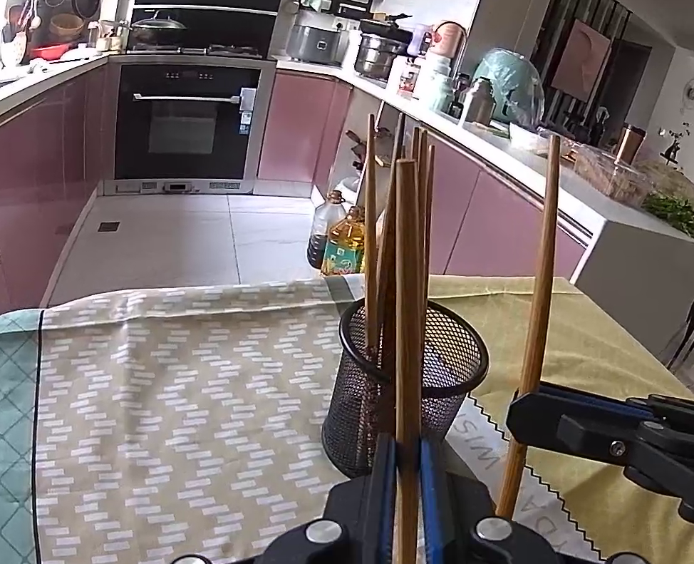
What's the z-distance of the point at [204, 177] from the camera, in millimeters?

Close to 2320 mm.

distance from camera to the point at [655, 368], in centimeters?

About 44.0 cm from the camera.

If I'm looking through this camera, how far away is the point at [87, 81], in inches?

62.4 in or so.

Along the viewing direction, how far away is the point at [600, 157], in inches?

I'd estimate 36.6 in.

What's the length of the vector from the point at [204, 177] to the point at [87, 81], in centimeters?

Roughly 90.0 cm.

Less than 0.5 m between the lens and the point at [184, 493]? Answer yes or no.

yes

